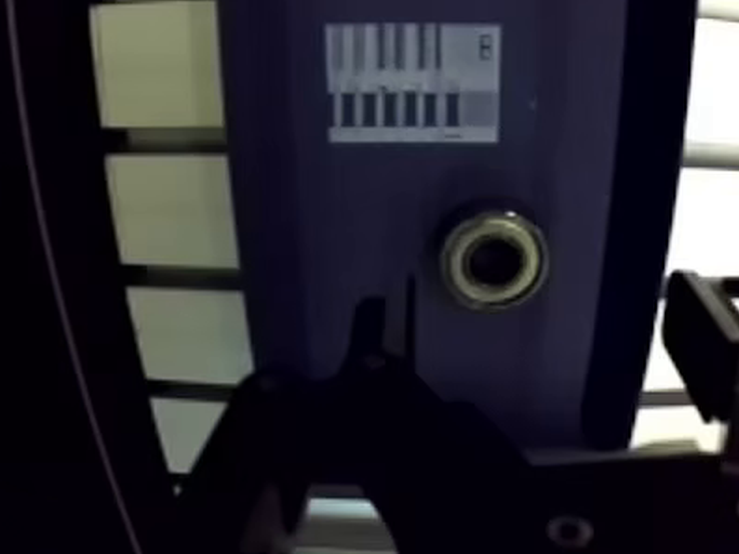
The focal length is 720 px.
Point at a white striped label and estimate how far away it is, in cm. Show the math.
Location: (412, 71)
Edges: (328, 82), (499, 82)
Size in the image = 499 − 328 = 171 px
True size ≈ 5.0 cm
Depth = focal length × true size ÷ size in the image = 720 × 5.0 ÷ 171 = 21.1 cm
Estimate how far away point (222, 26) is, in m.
0.172
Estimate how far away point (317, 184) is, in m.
0.217
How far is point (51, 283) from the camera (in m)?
0.217
